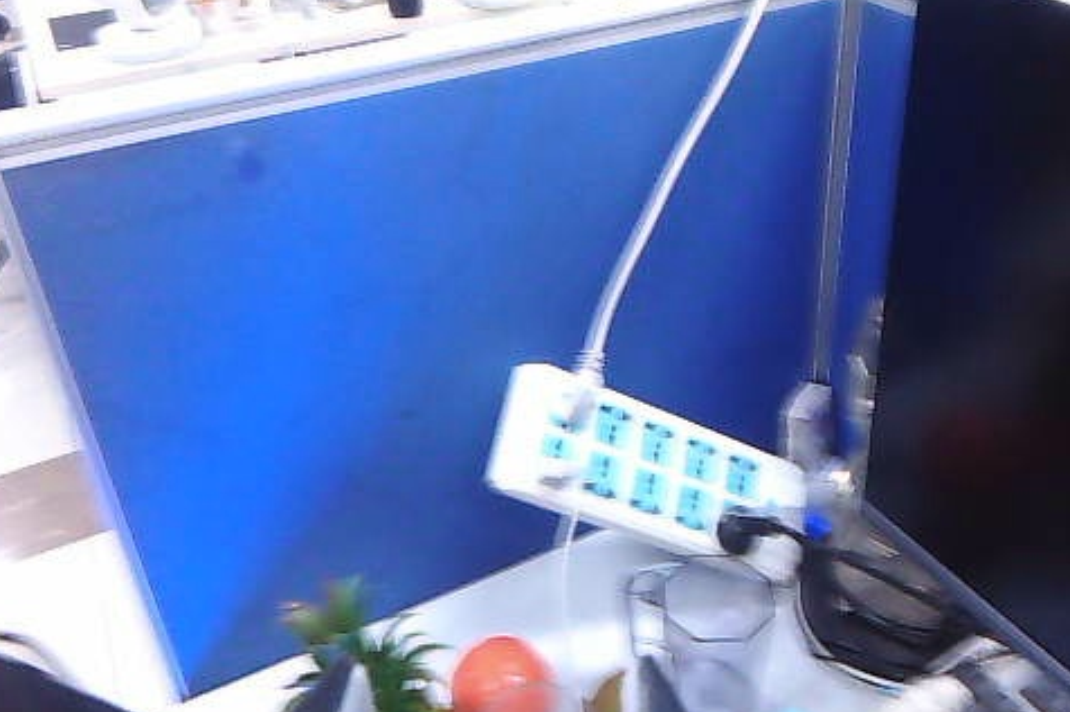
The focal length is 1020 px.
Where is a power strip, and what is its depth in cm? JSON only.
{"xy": [641, 472], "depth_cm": 79.4}
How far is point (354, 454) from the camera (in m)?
0.738
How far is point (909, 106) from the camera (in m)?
0.520
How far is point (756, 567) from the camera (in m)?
0.819
